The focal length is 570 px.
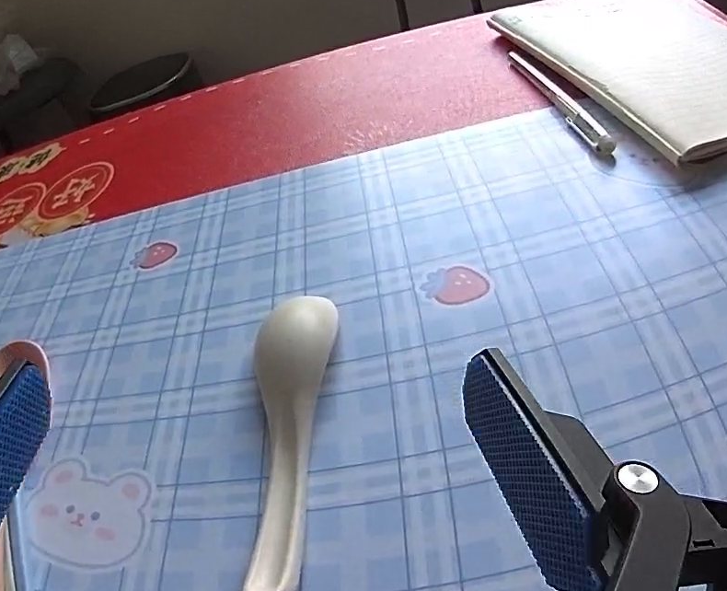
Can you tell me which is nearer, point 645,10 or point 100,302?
point 100,302

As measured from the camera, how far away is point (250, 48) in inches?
45.01

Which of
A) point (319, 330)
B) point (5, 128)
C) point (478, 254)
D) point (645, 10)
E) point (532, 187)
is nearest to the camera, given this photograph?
point (319, 330)

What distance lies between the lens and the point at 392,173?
331 mm

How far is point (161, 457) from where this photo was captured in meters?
0.218

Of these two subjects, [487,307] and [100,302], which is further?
[100,302]

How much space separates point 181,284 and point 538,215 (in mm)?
191

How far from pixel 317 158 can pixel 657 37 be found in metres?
0.283

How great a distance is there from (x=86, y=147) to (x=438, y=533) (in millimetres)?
476

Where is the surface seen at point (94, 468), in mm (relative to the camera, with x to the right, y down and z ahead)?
(-111, 78, 218)

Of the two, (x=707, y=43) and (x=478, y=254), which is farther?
(x=707, y=43)

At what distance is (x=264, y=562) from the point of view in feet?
0.548

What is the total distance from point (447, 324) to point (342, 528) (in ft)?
0.317

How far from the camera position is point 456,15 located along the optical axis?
110.6 centimetres

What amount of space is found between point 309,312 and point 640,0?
1.425 ft

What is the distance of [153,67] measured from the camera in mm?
1078

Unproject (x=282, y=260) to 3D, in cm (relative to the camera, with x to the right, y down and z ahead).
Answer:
(-4.3, -1.8, 29.6)

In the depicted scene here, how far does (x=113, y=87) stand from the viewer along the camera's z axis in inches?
41.72

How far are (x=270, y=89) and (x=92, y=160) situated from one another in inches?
6.87

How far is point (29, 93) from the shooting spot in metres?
0.929

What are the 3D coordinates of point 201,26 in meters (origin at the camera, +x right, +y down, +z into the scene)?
(-0.336, -0.580, 1.095)

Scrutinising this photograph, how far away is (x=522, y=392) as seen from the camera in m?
0.102

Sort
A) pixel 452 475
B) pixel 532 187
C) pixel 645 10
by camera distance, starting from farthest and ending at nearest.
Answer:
pixel 645 10 → pixel 532 187 → pixel 452 475
